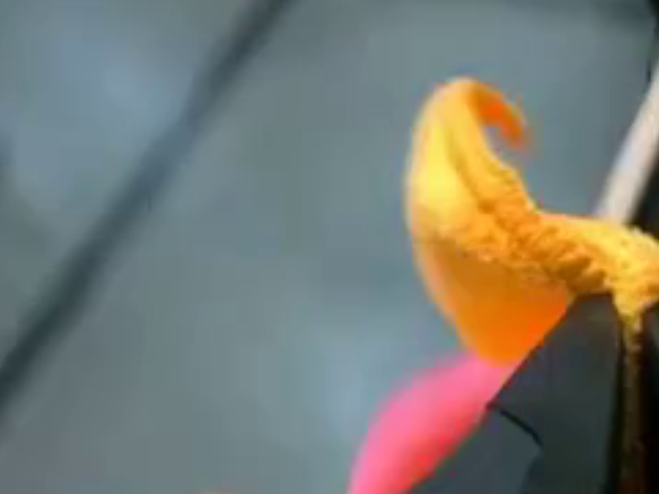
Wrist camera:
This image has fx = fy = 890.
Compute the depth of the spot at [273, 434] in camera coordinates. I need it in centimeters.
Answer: 160.0 cm
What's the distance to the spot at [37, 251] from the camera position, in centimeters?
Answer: 208.4 cm
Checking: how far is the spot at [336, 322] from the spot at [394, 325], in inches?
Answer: 4.5 in
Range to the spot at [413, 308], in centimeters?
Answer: 160.2 cm
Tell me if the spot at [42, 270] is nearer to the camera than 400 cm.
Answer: Yes
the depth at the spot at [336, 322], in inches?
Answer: 65.4 in
